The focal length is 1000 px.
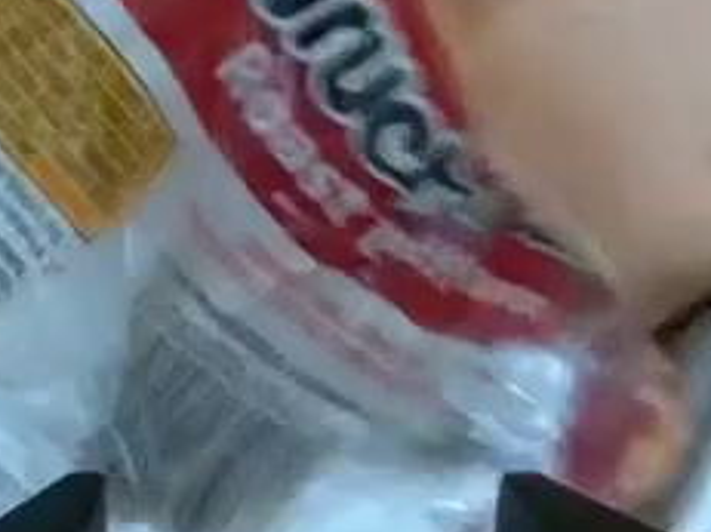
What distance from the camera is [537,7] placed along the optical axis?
16.3cm

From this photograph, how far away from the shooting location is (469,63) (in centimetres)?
16.8

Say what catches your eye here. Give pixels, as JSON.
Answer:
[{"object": "red-and-silver Maruchan packet", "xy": [170, 247]}]

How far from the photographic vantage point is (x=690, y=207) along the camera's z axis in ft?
0.631

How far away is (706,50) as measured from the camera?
171 millimetres
